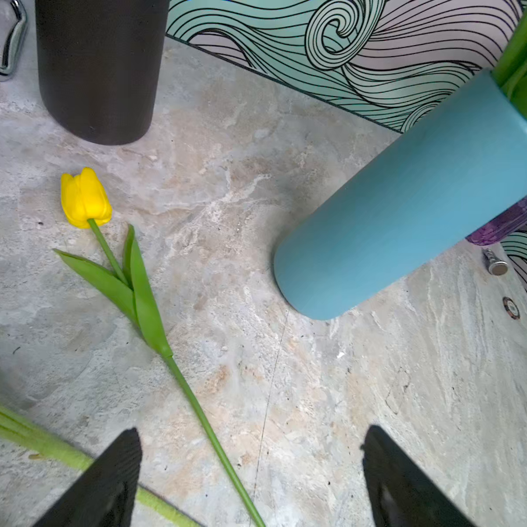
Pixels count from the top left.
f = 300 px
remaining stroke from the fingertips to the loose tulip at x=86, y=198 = 0.176 m
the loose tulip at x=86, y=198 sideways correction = 0.134 m to the left
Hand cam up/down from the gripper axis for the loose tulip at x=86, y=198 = Up
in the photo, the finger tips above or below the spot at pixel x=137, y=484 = Above
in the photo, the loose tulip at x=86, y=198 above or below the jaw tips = Above
